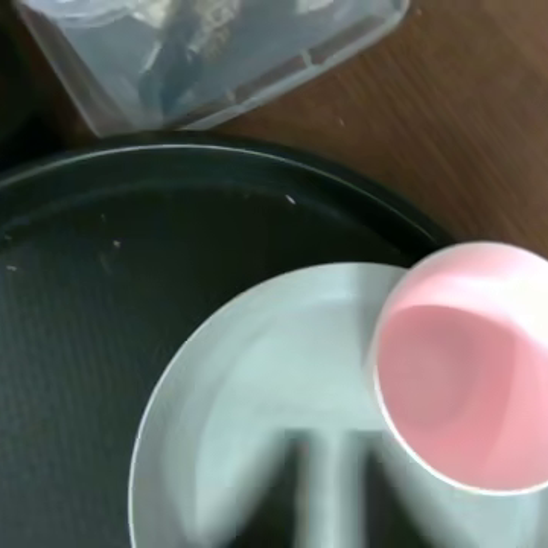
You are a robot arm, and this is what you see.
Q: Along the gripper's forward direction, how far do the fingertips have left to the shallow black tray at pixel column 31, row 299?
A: The shallow black tray at pixel column 31, row 299 lies ahead of the gripper tips, along the gripper axis, by 5.2in.
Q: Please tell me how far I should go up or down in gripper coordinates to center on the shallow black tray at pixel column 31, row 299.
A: The up/down move of the end effector in its own frame that lines it up with the shallow black tray at pixel column 31, row 299 is 1.4in down.
